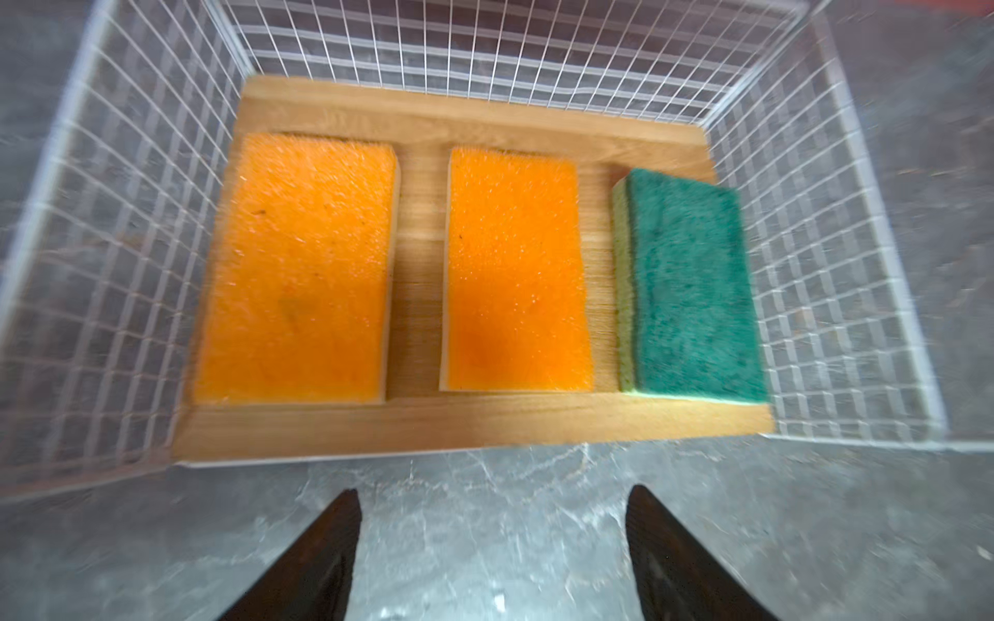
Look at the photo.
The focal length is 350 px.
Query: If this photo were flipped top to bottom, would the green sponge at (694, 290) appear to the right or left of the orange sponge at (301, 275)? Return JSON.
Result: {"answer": "right"}
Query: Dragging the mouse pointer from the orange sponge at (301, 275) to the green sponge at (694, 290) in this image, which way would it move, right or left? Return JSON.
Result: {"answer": "right"}
